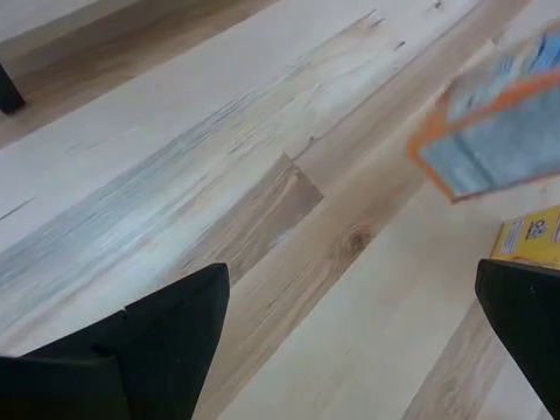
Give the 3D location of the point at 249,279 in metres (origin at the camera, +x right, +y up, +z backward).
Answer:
(-0.018, -0.042, -0.229)

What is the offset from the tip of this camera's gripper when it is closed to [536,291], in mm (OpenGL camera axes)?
(34, 2, 32)

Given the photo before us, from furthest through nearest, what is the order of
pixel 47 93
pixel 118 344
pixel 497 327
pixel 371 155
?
pixel 371 155 → pixel 47 93 → pixel 497 327 → pixel 118 344

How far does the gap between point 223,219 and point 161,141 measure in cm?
6.0

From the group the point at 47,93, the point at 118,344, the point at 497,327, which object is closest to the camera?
the point at 118,344

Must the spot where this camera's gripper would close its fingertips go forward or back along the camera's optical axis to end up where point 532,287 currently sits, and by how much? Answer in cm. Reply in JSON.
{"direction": "back", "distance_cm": 3.1}

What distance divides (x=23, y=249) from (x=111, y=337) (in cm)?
16.7

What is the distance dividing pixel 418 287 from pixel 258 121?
15.8 centimetres

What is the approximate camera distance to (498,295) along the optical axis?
90 mm

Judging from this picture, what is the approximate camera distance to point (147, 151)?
23.2cm

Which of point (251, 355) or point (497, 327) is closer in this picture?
point (497, 327)

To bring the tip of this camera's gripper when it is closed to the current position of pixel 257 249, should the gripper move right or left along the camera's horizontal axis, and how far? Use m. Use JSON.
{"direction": "left", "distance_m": 0.034}

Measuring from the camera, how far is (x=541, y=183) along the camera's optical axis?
31.9 cm

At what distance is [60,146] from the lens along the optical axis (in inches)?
8.63

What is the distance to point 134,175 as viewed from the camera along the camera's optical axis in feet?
0.752

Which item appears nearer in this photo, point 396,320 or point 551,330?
point 551,330

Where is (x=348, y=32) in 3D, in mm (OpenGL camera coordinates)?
(54, 140, -294)

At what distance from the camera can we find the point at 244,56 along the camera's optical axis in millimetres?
260

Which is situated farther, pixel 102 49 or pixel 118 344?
pixel 102 49

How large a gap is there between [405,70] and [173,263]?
0.765 feet

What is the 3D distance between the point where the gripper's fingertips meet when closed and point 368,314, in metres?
0.147

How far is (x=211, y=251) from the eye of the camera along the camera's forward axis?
228mm

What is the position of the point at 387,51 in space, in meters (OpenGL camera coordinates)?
(0.088, 0.129, -0.302)

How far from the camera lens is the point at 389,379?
234mm

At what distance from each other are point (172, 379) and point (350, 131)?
0.227 meters

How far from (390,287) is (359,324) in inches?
1.34

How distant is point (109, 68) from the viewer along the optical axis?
230 millimetres
